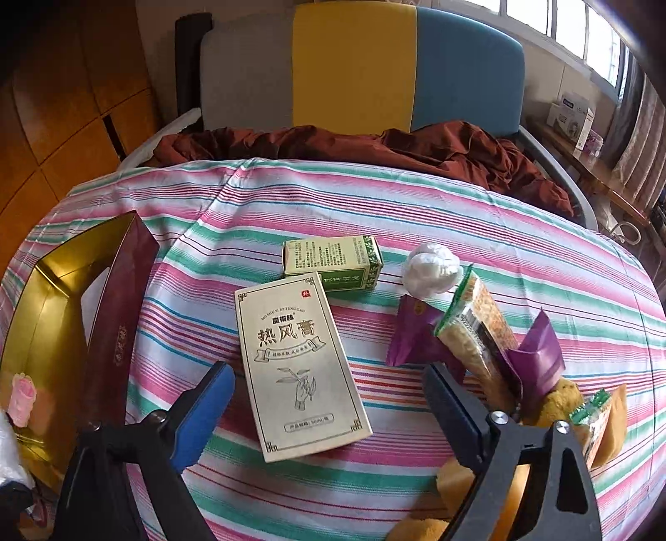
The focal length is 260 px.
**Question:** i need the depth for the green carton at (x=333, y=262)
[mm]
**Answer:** 180 mm.

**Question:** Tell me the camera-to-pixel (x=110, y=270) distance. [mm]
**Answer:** Roughly 154 mm from the viewpoint.

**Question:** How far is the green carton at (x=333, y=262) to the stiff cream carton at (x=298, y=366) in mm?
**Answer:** Approximately 85 mm.

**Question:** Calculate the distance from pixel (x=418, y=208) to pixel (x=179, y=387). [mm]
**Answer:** It's about 283 mm.

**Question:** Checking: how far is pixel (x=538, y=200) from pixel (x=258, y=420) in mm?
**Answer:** roughly 584 mm

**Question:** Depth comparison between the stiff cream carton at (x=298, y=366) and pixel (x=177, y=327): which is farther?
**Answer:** Pixel (x=177, y=327), I'd say.

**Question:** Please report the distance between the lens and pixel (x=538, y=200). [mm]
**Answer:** Pixel (x=538, y=200) sits about 364 mm away.

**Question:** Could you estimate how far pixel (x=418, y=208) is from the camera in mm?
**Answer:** Roughly 259 mm from the viewpoint.

